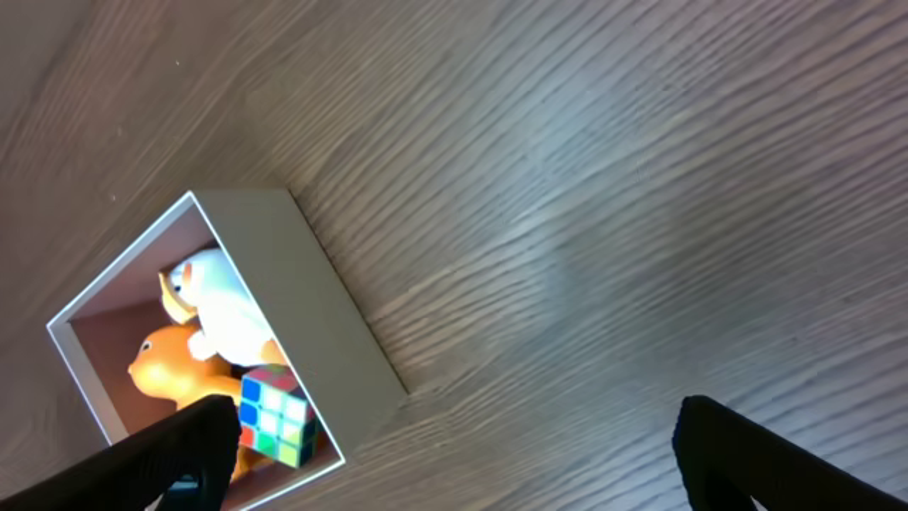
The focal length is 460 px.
(1) how much sideways and how much vertical for the gripper to target the colour cube at pixel (278, 423)
No need to be exact.
Solution: 12 cm to the left; 17 cm down
(2) How far should you strafe to line up with the white plush duck at pixel (203, 291)? No need to be exact.
Solution: 17 cm to the left
(3) Going 30 cm along the direction the fingers point: short of the orange toy at pixel (178, 378) still? Write 1 for yes and 0 for no.
Solution: 0
